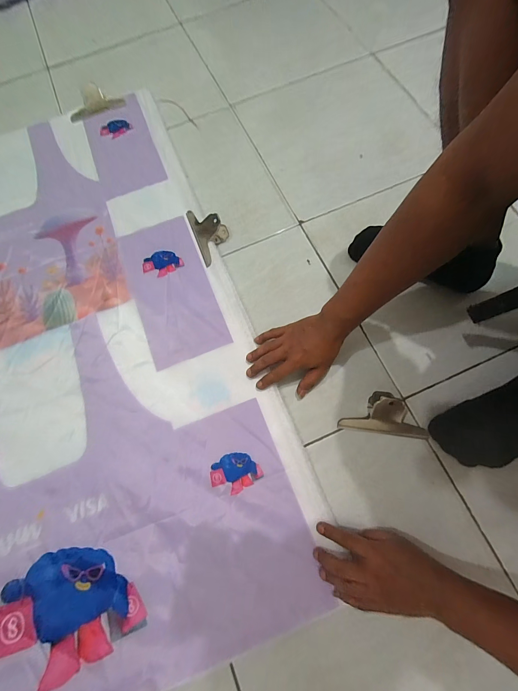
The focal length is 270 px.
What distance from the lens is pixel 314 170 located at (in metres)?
0.620

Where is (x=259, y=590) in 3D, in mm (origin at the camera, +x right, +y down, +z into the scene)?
(2, 345, 372)

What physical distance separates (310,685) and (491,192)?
605 mm

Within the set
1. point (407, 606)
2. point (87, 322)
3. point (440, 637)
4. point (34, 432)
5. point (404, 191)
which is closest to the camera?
point (407, 606)

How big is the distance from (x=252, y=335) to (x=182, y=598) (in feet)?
1.325

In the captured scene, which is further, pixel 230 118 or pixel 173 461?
pixel 230 118

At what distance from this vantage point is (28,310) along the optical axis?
542 mm

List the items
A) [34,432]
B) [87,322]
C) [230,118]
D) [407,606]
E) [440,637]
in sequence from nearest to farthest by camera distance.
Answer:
[407,606]
[440,637]
[34,432]
[87,322]
[230,118]

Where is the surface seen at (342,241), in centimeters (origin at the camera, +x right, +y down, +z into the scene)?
(16.8, -20.5, 55.3)

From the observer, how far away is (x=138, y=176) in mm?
633

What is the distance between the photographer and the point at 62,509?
421 millimetres

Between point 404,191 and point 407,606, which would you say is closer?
point 407,606

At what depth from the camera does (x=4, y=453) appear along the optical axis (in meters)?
0.451

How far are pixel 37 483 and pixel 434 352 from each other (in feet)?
2.258

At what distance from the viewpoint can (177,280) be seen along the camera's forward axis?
1.795 ft

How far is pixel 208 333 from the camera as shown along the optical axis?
0.501 m

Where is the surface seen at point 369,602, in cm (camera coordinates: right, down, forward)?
(14.0, 32.6, 33.0)

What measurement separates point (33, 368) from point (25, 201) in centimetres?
38.6

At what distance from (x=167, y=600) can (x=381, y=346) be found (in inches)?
20.05

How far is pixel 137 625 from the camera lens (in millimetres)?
367

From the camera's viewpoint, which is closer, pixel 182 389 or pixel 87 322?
pixel 182 389

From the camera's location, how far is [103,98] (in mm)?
691

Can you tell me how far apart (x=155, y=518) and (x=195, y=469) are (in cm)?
8.8
